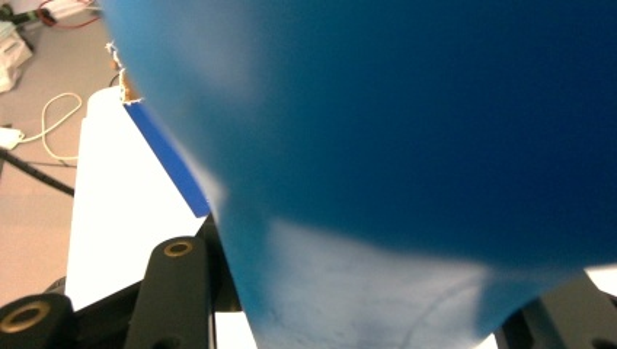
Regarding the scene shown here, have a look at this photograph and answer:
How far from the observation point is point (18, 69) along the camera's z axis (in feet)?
5.633

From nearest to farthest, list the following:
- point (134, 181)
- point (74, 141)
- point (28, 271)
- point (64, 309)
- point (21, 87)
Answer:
1. point (64, 309)
2. point (134, 181)
3. point (28, 271)
4. point (74, 141)
5. point (21, 87)

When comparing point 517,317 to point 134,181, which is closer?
point 517,317

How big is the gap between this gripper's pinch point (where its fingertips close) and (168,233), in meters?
0.283

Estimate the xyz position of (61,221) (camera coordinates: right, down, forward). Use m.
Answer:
(-0.841, 0.163, 1.072)

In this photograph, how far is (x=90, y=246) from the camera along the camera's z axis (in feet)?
1.100

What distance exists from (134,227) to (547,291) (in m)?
0.372

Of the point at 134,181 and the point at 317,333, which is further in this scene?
the point at 134,181

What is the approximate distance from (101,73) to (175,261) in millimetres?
1997

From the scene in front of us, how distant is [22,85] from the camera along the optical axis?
163.2cm

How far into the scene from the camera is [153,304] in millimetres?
61

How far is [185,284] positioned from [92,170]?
0.416 m

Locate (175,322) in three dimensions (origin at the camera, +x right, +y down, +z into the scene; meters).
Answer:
(-0.024, 0.027, 0.057)

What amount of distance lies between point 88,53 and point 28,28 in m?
0.584

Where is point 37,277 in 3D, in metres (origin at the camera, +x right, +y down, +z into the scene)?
(-0.821, 0.313, 0.952)

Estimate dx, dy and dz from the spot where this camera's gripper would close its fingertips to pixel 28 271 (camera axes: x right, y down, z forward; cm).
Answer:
(-86.4, 29.1, 84.9)

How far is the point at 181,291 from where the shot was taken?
0.213 ft

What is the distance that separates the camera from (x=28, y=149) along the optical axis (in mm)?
1352

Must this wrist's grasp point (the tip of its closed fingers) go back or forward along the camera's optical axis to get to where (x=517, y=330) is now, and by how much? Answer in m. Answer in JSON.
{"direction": "back", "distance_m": 0.046}

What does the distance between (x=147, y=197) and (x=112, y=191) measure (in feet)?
0.161

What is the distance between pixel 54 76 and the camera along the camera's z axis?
1.673 meters

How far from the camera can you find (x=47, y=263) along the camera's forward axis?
0.975 m

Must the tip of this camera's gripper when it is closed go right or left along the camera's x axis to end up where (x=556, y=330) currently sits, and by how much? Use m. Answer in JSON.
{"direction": "right", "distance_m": 0.035}

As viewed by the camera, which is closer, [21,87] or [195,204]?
[195,204]

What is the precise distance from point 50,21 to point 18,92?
29.33 inches

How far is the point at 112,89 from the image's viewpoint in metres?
0.499

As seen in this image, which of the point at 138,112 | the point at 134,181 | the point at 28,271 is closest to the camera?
the point at 138,112
